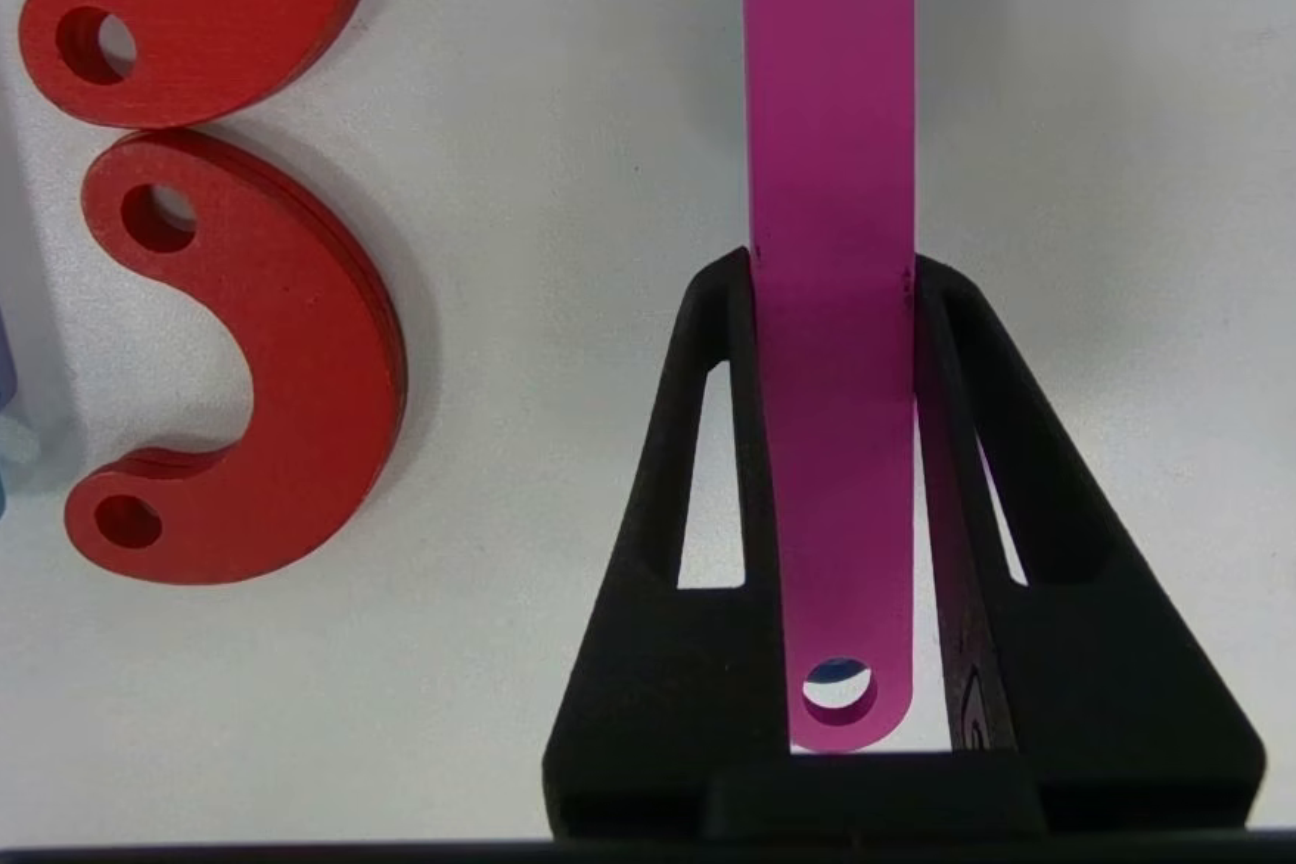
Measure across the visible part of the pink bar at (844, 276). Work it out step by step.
Actual size ~ 2.0 cm
Opposite edges: (752, 278), (914, 276)
Size in the image = sqrt((914 - 752)**2 + (278 - 276)**2) = 162 px
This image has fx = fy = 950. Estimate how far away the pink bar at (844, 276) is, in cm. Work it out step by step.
Depth = focal length * actual size / size in the image = 950 * 2.0 / 162 = 11.7 cm
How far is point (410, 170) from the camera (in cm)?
13.5
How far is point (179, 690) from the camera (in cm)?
16.4
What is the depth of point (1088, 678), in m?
0.071
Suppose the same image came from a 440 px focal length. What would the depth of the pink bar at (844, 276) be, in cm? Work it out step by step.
Depth = focal length * actual size / size in the image = 440 * 2.0 / 162 = 5.4 cm
